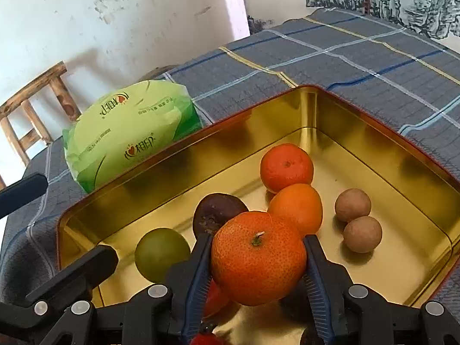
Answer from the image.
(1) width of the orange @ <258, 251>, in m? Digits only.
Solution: 0.037
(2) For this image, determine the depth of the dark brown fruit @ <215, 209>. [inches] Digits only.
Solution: 6.5
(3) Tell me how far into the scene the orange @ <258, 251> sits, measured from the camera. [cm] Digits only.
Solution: 9.5
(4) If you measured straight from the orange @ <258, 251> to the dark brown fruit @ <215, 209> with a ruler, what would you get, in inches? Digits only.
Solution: 3.0
